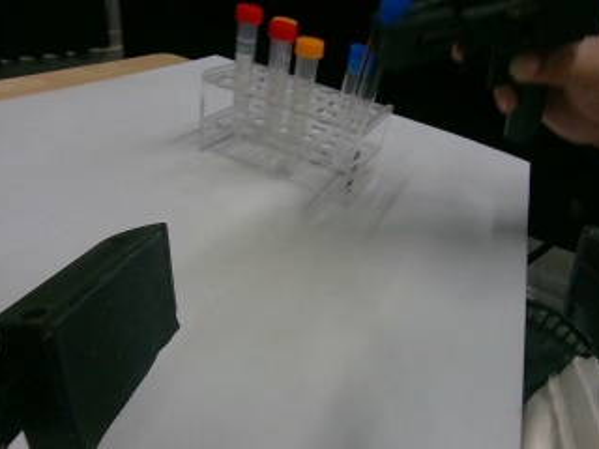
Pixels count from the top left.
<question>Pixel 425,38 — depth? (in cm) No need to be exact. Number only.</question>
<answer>21</answer>
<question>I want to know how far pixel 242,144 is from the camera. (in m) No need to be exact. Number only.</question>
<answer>0.40</answer>
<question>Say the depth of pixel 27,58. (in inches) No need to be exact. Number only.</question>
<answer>82</answer>
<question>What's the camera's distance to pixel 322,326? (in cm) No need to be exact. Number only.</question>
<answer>24</answer>
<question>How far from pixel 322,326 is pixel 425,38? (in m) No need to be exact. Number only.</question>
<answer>0.17</answer>
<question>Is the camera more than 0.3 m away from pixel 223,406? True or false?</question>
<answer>false</answer>
